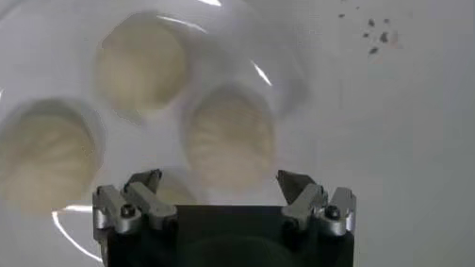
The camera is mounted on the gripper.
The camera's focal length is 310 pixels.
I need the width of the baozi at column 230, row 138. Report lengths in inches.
It measures about 3.3 in.
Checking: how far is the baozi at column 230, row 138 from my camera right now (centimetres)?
The depth is 28.6 cm.
